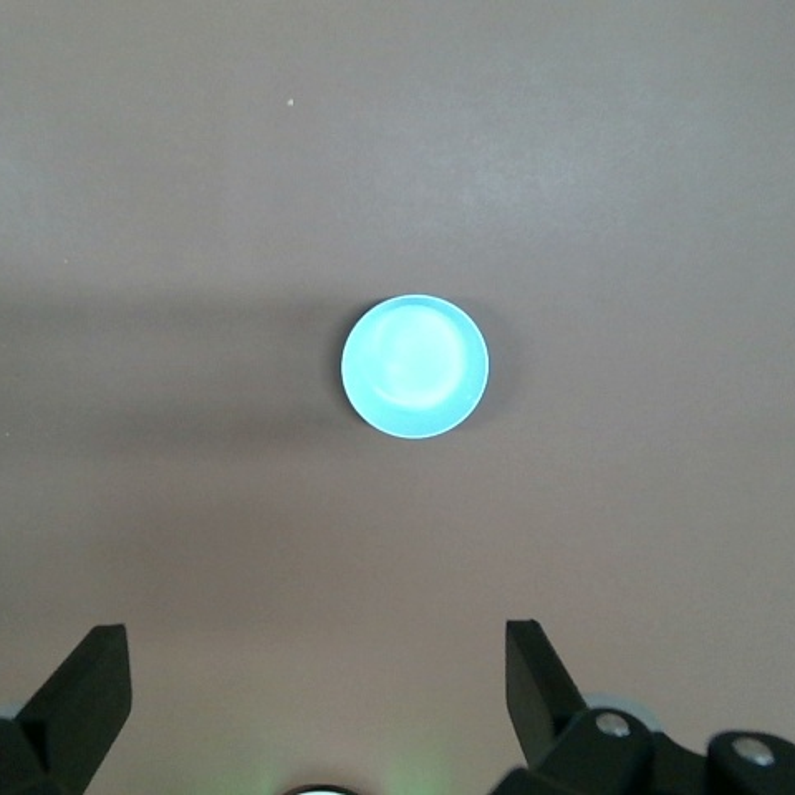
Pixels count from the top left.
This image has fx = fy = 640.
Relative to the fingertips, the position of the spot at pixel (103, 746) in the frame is lower.
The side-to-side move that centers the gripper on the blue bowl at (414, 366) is 0.063 meters right.
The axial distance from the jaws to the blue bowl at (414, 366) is 0.409 meters.
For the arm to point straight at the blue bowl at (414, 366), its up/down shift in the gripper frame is 0.042 meters up.
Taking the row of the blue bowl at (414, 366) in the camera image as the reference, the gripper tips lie below it.
